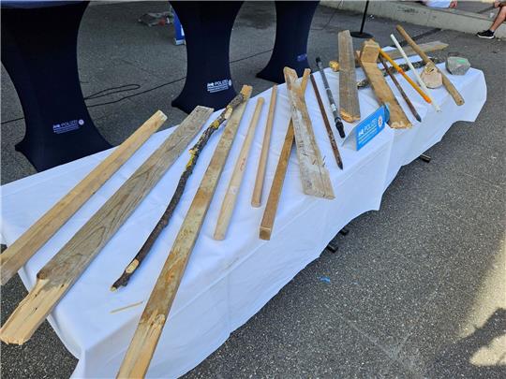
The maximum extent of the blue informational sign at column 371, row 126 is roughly 0.22 m.
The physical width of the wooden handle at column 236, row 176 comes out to 0.03 m.
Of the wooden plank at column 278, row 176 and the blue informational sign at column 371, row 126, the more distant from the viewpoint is the blue informational sign.
